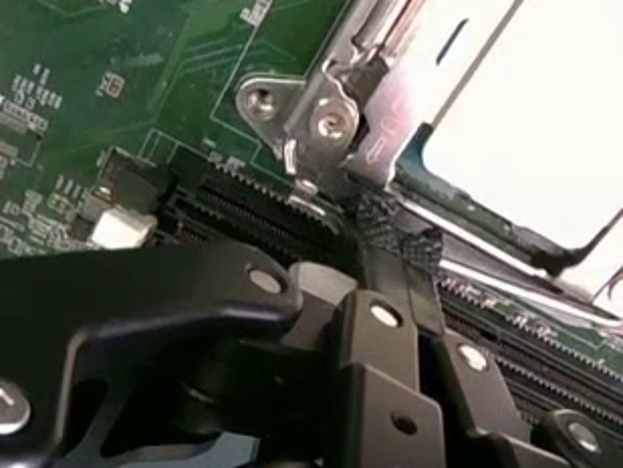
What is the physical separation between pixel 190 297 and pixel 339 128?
0.186 ft

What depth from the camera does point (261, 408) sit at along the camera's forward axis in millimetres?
109

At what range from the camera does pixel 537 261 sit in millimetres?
160

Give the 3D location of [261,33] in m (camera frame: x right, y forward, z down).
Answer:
(-0.009, 0.145, -0.035)

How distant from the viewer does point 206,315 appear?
10.0 cm

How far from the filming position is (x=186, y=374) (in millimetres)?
106

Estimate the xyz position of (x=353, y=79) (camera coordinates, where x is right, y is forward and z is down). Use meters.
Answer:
(0.007, 0.143, -0.027)

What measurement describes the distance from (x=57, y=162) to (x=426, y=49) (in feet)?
0.24

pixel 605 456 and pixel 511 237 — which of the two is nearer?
pixel 605 456

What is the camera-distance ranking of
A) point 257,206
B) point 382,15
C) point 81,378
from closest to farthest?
1. point 81,378
2. point 382,15
3. point 257,206

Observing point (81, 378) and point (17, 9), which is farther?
point (17, 9)

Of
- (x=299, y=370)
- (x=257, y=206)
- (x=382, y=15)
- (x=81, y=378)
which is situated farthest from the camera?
(x=257, y=206)

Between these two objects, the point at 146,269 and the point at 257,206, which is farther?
the point at 257,206

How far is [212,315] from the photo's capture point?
0.10 meters

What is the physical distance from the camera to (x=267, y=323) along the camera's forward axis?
106 millimetres

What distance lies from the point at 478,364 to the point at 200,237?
62 millimetres

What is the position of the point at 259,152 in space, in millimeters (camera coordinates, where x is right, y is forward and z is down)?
(-10, 155, -15)

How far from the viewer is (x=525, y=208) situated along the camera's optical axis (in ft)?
0.49

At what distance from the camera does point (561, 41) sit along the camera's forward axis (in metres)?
0.13

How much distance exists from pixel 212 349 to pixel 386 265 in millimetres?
45

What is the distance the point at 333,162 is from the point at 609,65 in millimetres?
50

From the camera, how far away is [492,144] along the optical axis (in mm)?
143
